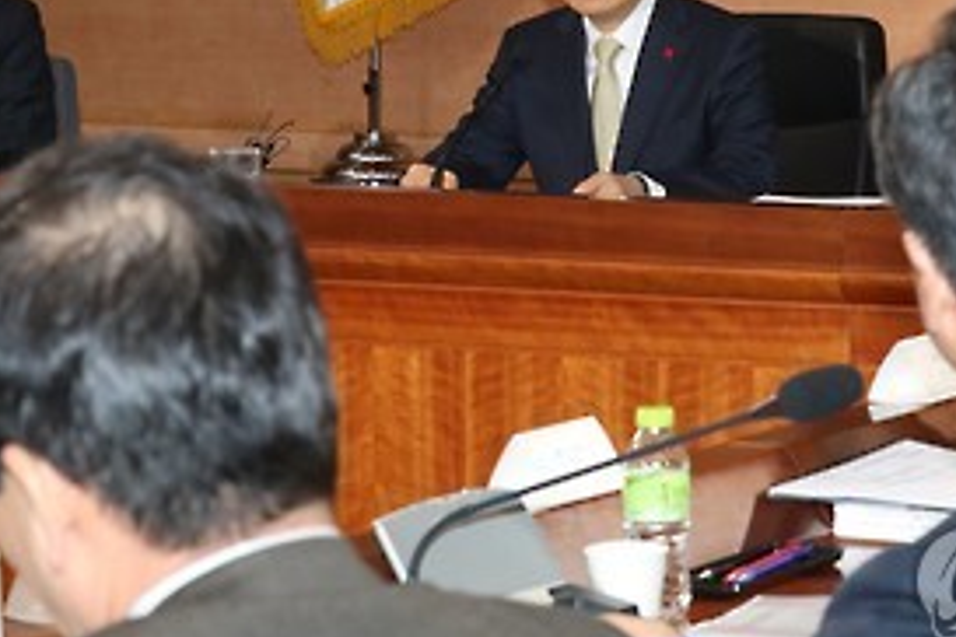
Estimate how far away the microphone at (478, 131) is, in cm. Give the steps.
Opposite edges: (513, 72), (434, 183)
True span across the line of sight ≈ 26.7 cm
Span in pixels = sqrt((513 - 434)^2 + (183 - 72)^2) = 136 px
Focal length ≈ 3050 px
Depth = focal length * true span / span in pixels = 3050 * 26.7 / 136 = 598.8 cm
